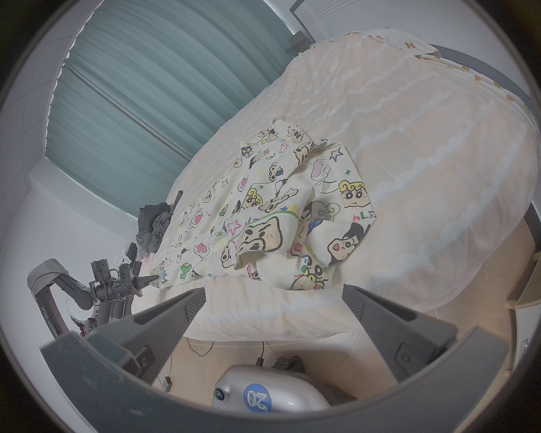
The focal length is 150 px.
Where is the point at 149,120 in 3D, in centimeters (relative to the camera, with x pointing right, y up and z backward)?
(-132.8, 105.8, -112.7)

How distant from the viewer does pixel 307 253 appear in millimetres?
126

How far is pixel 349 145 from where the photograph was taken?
0.629 ft

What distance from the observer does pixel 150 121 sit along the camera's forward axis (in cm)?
114.3

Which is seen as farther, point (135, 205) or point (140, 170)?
point (135, 205)

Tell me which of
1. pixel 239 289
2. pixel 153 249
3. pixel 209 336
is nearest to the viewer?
pixel 239 289

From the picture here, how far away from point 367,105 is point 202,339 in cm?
67.9

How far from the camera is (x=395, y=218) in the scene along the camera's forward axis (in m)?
0.12

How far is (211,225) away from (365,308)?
34.5 centimetres

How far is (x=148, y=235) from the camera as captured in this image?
2.130ft

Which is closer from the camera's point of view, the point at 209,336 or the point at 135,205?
the point at 209,336

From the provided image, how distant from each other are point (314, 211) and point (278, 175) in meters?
0.10

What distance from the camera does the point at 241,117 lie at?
33.22 inches

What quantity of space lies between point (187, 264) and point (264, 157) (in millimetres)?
303

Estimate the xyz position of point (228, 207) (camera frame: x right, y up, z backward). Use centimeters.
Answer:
(-9.6, 2.0, -33.0)

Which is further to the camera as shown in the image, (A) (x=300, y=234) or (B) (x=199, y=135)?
(B) (x=199, y=135)

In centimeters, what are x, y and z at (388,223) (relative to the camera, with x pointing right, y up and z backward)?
(11.8, -0.7, -12.1)

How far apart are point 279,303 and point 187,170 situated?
1.36 m

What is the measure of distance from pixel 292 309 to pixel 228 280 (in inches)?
4.52

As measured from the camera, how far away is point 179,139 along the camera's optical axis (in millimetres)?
1399

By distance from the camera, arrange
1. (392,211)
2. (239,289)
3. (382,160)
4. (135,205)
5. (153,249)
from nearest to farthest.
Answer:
1. (392,211)
2. (382,160)
3. (239,289)
4. (153,249)
5. (135,205)

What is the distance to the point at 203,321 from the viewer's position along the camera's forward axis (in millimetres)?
234

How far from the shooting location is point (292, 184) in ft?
0.74
